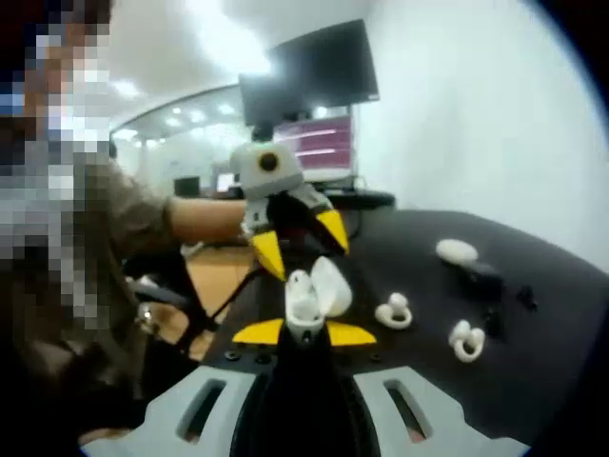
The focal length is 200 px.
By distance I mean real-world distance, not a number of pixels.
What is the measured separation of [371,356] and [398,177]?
1.288 metres

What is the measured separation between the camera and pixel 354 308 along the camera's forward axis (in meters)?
0.151

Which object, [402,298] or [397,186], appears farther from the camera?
[397,186]

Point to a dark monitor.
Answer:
(309, 72)

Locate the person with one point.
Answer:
[85, 238]

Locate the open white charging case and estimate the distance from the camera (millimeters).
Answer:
[315,295], 110 millimeters

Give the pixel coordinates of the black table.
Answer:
[532,313]

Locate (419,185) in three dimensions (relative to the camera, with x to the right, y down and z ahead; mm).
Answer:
(608, -235, 938)

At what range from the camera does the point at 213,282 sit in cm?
163.2

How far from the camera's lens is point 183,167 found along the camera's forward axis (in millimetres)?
2404

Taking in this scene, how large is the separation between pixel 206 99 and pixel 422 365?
124.80 inches

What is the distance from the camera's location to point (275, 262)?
0.486 ft

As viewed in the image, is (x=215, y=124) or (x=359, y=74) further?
(x=215, y=124)

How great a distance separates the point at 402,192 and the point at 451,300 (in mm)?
1144

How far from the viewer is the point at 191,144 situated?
2343 millimetres

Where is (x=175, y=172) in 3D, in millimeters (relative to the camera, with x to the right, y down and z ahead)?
(-1901, -822, 2417)

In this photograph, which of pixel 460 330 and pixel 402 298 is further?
pixel 402 298

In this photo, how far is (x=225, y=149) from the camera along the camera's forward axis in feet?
7.787

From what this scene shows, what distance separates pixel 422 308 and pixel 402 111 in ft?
3.951

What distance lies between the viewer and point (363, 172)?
5.800 feet

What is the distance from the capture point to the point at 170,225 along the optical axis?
0.975 ft

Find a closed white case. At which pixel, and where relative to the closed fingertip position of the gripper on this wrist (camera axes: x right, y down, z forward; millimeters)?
[457, 251], offset (177, -27, 70)
